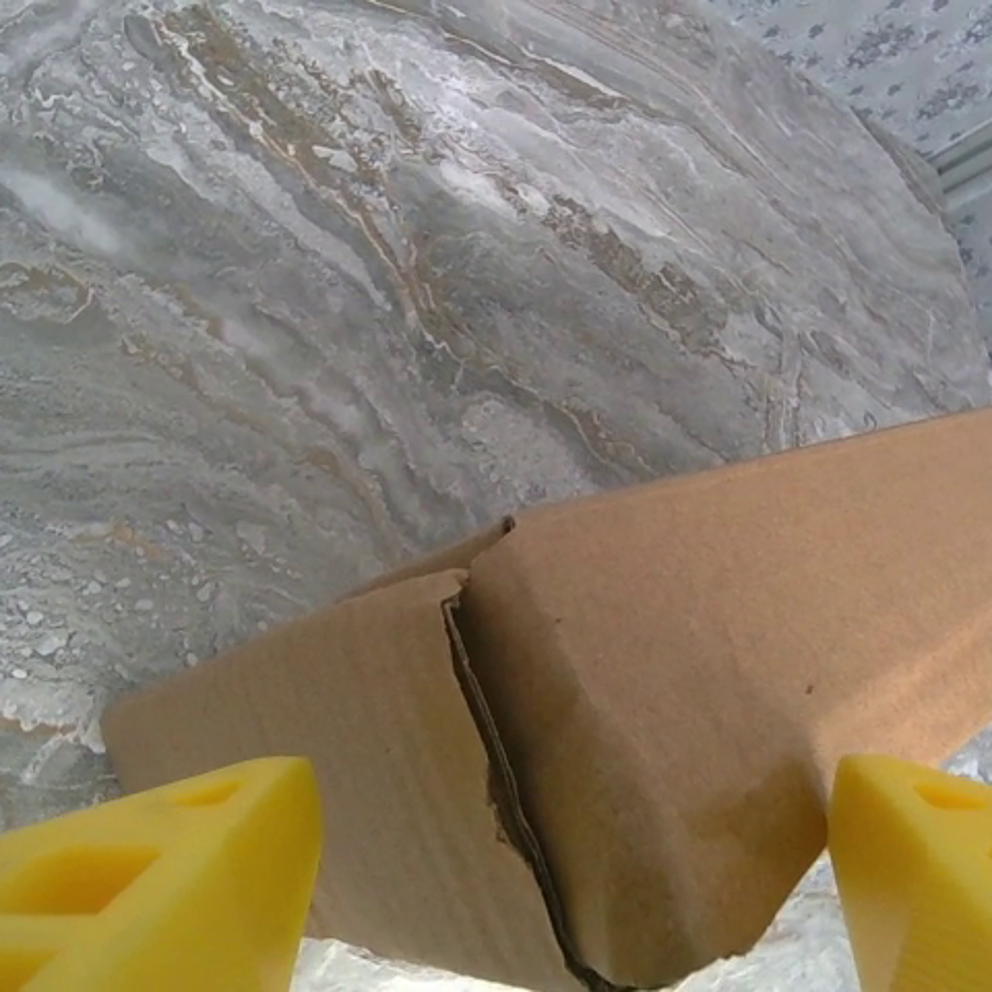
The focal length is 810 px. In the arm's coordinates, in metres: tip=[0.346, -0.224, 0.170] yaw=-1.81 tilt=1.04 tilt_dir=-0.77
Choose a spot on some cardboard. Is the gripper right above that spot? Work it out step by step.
Cardboard: at (577, 745)
Where the gripper would land: (573, 802)
Error right in the image ~ -0.007 m
Error up in the image ~ 0.006 m
Image right, in the arm's axes = (cos(yaw), sin(yaw)) = (cos(-1.81), sin(-1.81)) = (-0.237, -0.972)
Image up, in the arm's axes = (-sin(yaw), cos(yaw)) = (0.972, -0.237)
Move = error right * image right + error up * image up = -0.007 * (-0.237, -0.972) + 0.006 * (0.972, -0.237) = (0.007, 0.005) m
Target = tip + move = (0.346, -0.224) + (0.007, 0.005) = (0.353, -0.219) m
Distance to move = sqrt(0.007**2 + 0.005**2) = 0.009 m
Lined up (within 0.02 m)? 0.009 < 0.02, so yes
